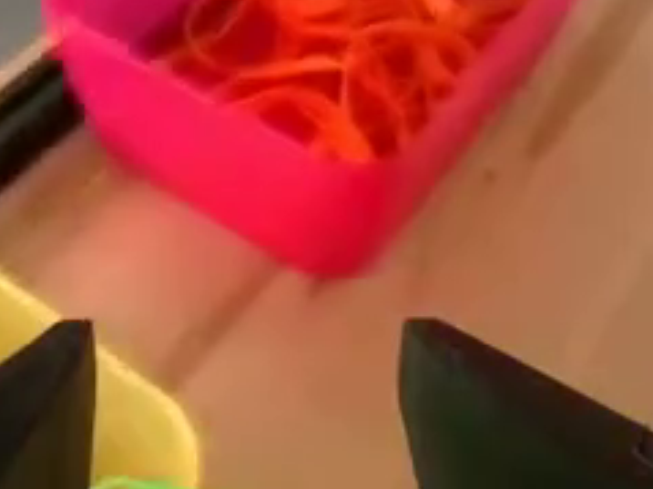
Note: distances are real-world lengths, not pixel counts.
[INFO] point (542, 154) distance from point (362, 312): 3.6 inches.
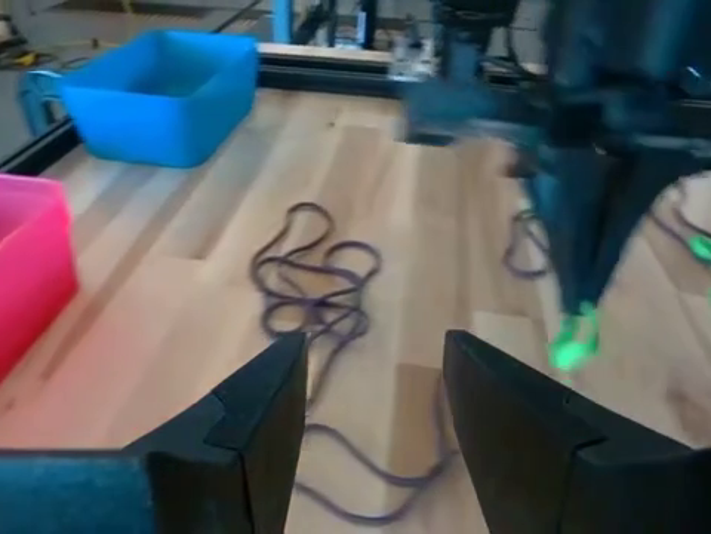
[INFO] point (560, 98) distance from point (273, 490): 7.5 inches.
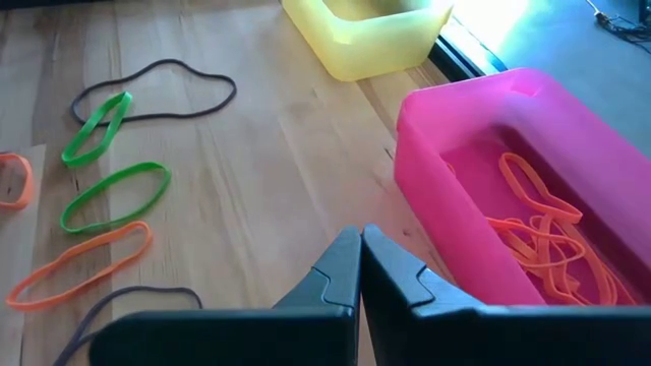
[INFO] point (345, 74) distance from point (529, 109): 6.3 inches.
